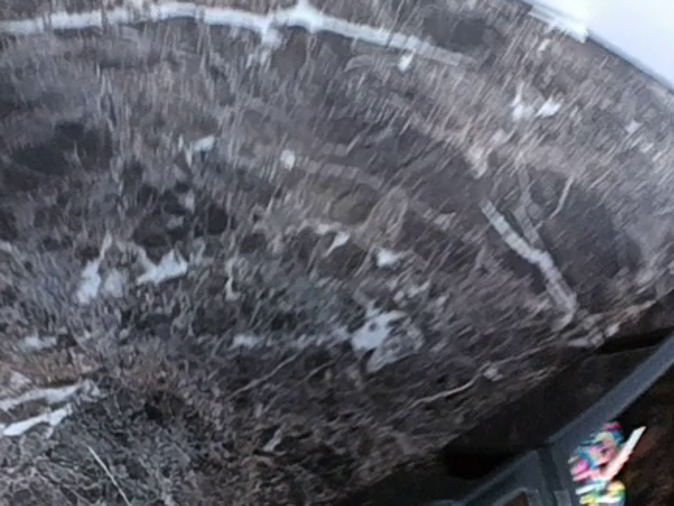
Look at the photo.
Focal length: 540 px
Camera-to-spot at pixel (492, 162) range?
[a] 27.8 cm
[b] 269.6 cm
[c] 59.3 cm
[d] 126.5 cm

a

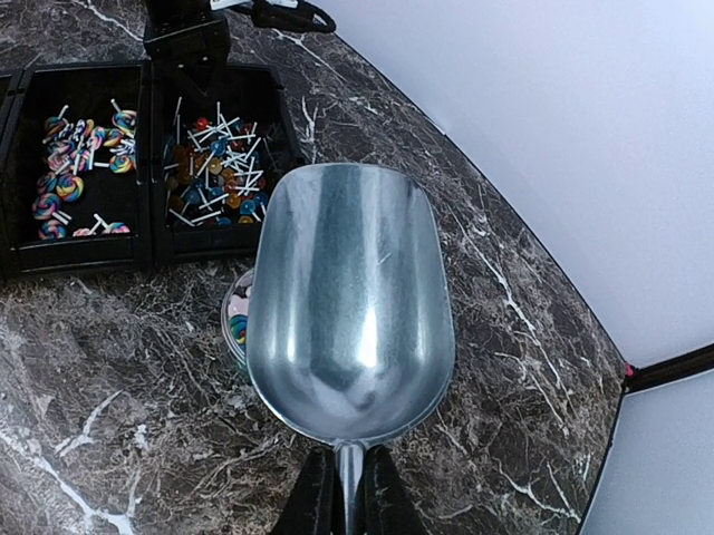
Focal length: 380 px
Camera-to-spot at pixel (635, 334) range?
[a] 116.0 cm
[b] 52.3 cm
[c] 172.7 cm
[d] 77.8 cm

b

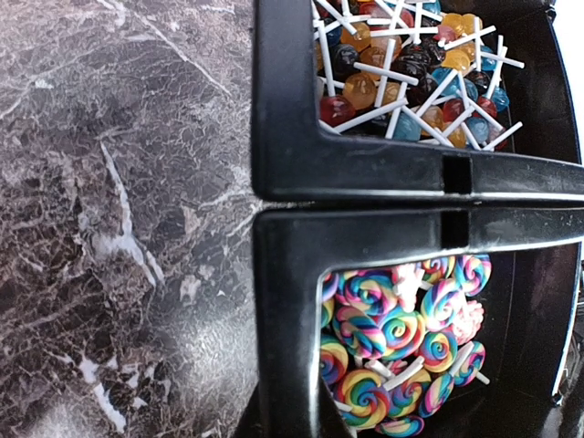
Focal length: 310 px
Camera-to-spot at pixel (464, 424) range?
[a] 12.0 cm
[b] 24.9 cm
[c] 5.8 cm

a

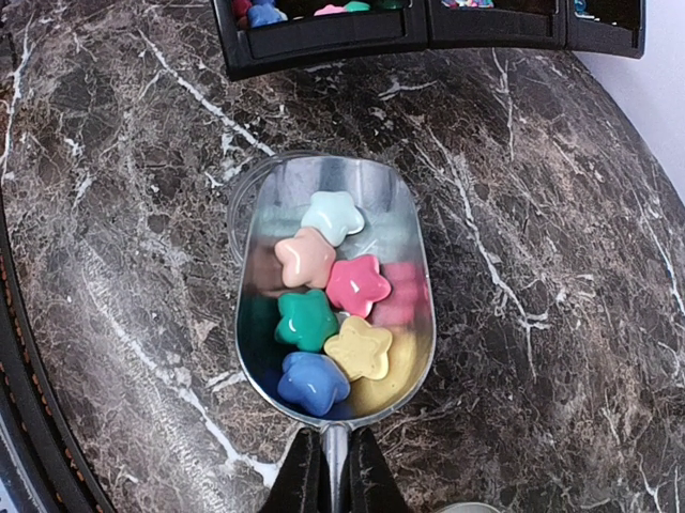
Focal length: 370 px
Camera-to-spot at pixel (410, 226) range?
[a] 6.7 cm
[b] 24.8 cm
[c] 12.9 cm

c

